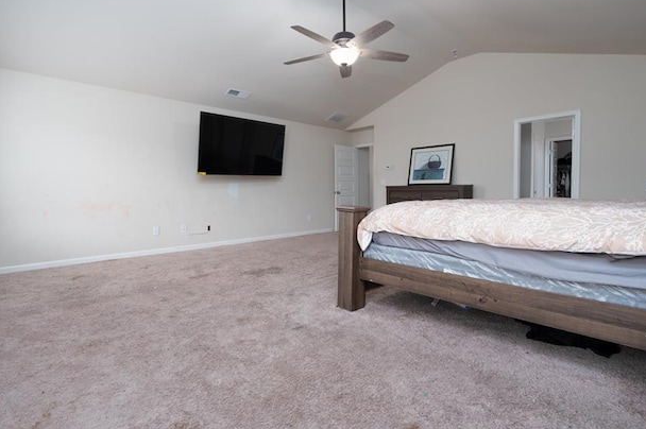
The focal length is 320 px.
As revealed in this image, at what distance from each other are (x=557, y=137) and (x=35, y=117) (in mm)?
8105

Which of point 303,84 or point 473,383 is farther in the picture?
point 303,84

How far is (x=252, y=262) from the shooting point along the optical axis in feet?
13.1

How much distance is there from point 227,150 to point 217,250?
157cm

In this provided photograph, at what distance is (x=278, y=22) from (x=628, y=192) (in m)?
4.56

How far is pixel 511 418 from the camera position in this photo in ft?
4.07

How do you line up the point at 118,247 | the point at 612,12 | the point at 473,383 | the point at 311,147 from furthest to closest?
the point at 311,147 > the point at 118,247 > the point at 612,12 > the point at 473,383

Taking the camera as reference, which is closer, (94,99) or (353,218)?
(353,218)

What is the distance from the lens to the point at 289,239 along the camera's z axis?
232 inches

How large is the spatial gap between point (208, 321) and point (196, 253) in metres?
2.67

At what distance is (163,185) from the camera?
4648 mm

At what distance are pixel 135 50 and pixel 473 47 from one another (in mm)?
4477

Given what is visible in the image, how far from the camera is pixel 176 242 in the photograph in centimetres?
482

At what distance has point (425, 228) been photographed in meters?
1.99

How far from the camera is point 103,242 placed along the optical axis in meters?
4.18

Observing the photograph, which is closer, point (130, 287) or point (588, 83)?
point (130, 287)

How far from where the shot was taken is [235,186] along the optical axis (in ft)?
17.9

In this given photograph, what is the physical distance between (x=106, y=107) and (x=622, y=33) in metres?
5.84

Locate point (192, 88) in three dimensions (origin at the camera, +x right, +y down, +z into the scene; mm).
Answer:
(-1834, -1770, 4492)

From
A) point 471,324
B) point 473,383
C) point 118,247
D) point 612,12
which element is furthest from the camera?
point 118,247

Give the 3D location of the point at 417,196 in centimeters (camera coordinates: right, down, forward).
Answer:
(156, -29, 532)

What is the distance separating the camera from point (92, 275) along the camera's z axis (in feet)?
11.2

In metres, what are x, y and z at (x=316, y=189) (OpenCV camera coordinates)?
(-0.15, -0.52, 6.68)
